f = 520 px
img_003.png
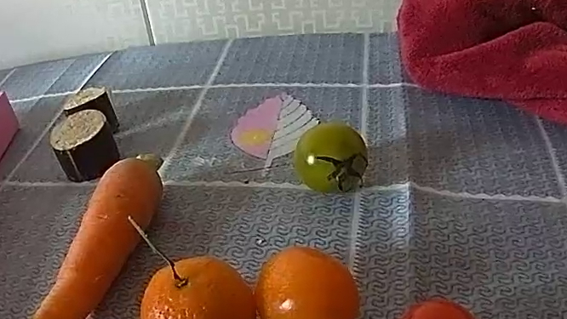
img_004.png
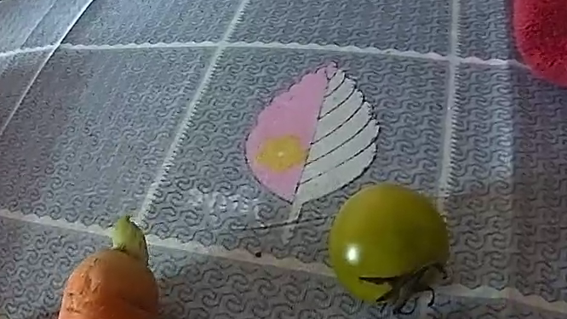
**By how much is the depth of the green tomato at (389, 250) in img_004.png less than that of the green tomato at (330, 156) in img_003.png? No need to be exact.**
0.09 m

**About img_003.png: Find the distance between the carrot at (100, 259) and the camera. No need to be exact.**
Approx. 0.20 m

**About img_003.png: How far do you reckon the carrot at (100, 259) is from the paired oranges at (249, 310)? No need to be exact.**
Approx. 0.07 m

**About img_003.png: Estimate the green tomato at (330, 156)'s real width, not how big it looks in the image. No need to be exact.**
Approx. 0.03 m

